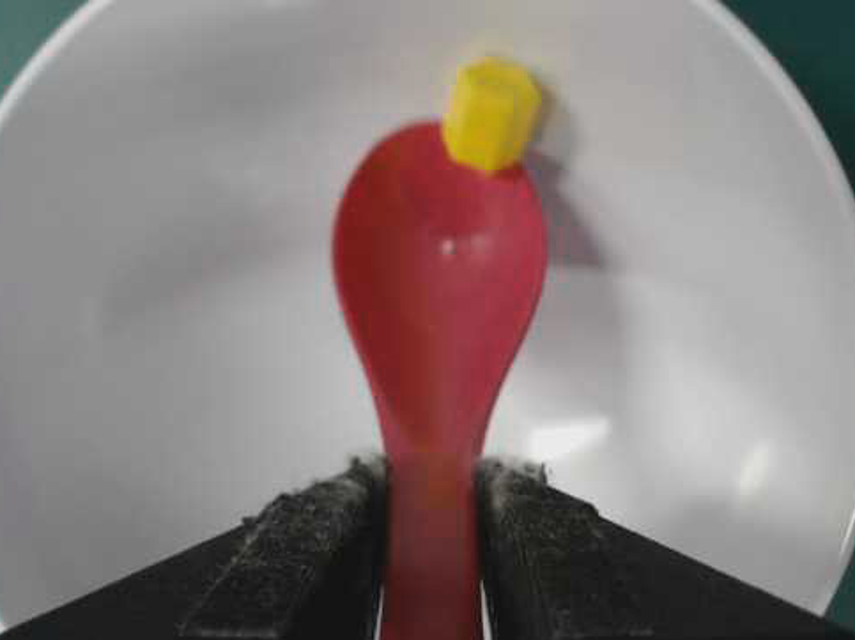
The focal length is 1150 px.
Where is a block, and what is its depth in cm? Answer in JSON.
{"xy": [492, 115], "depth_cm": 19.2}
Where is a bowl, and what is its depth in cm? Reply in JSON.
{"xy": [158, 354], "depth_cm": 22.5}
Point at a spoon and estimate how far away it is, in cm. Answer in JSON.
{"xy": [441, 301], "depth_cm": 18.0}
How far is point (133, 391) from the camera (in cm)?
22.2
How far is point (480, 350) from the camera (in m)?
0.172
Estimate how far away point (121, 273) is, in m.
0.215
